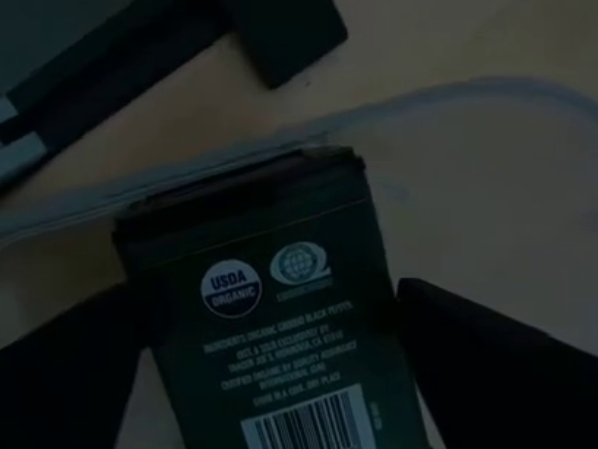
From fingertips to the black tin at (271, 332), what's the distance? -> 13mm
